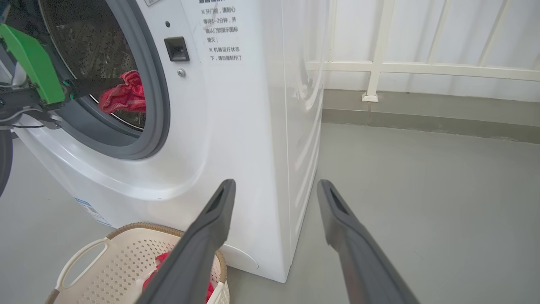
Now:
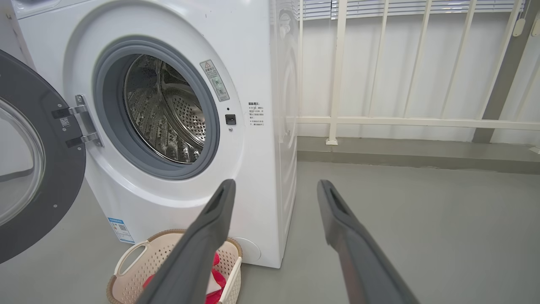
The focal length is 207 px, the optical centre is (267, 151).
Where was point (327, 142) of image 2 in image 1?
[364, 97]
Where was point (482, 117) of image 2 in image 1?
out of view
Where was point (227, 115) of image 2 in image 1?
[168, 41]
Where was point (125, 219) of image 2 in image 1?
[89, 201]
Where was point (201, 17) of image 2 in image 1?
out of view
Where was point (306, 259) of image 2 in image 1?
[325, 269]
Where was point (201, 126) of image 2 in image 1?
hidden
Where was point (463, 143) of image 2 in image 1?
out of view
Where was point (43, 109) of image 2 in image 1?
out of view
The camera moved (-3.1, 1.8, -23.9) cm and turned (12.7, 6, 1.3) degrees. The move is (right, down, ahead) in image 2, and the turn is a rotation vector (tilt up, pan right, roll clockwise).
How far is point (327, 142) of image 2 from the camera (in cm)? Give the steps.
In image 1: (364, 97)
Lens distortion: small
With the camera's turn undone = (364, 97) rotated by (-12.7, -6, -1.3) degrees = (335, 144)
Shift in x = 335 − 327 = 8 px, too small to triangulate
Depth ≈ 125.0 cm
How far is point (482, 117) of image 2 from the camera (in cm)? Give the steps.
In image 1: out of view, so can't triangulate
Depth ≈ 108.8 cm
